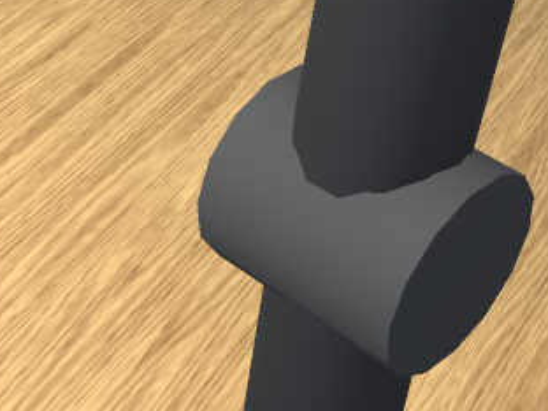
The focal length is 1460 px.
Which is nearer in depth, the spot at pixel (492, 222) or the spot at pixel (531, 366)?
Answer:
The spot at pixel (492, 222).
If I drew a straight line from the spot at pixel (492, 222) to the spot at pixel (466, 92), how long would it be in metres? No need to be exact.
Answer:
0.04 metres.
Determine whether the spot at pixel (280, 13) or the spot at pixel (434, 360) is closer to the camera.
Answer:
The spot at pixel (434, 360).
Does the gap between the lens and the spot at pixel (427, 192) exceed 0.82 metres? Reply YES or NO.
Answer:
NO.
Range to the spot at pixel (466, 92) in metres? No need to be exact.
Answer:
0.39 metres.
